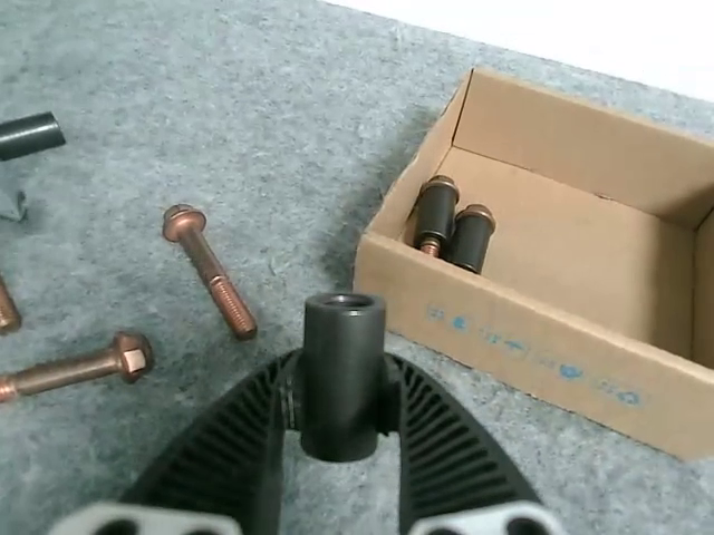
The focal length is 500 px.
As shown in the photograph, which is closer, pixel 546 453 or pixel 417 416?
pixel 417 416

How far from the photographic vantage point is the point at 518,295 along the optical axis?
0.572 feet

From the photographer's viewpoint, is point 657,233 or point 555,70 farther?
point 555,70

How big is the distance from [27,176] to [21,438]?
5.66 inches

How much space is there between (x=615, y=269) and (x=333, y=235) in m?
0.146

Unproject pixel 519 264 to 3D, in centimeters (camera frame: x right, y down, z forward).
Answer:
(7.5, -0.2, 25.4)

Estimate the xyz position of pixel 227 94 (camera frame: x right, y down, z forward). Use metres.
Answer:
(-0.092, -0.111, 0.323)

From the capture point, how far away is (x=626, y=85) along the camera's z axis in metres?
0.393

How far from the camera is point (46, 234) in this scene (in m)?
0.233

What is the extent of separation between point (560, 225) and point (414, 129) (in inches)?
4.34

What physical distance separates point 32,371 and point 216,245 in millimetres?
90

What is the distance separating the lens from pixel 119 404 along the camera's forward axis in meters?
0.186

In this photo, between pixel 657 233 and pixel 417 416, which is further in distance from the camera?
pixel 657 233

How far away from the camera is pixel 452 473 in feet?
0.285

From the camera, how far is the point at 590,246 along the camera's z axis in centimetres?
26.8

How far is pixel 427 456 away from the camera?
9.2 centimetres

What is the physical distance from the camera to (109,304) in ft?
0.700

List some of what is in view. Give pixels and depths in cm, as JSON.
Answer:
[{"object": "upright dark grey metal sleeve", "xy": [343, 334], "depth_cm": 11.3}]
